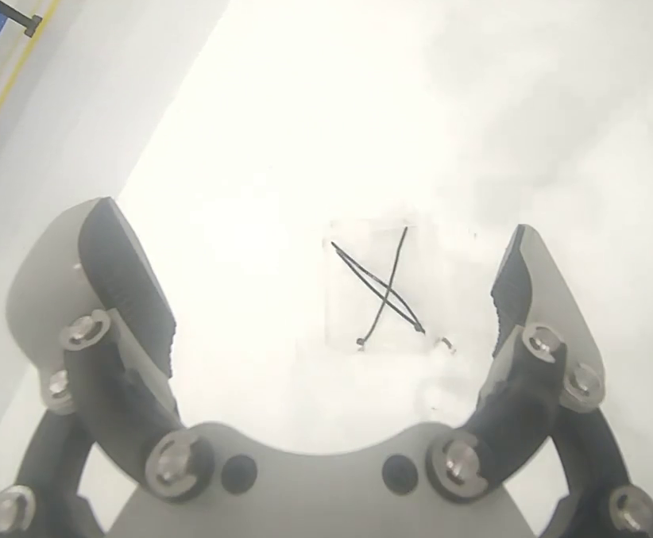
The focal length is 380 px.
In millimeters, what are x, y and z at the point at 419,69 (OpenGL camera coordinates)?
(77, 164, -292)

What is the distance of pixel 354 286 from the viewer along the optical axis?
0.986 ft

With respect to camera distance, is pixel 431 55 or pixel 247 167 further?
pixel 247 167

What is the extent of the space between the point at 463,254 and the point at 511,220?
0.040 m

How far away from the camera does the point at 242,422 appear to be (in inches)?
13.08

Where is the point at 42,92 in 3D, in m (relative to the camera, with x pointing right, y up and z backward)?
(-1.535, 0.935, -1.870)

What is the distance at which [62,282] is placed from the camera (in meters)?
0.087

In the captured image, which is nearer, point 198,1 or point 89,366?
point 89,366

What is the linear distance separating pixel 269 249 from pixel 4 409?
75.17 inches

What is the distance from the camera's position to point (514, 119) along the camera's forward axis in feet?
0.849

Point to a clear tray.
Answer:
[446,274]

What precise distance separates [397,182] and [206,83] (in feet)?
0.819

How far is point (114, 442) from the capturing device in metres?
0.070

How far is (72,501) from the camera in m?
0.075

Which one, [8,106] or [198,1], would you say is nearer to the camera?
[198,1]

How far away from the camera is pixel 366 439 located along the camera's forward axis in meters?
0.286

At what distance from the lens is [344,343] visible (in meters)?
0.300

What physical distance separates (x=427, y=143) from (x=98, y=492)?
1.494 feet
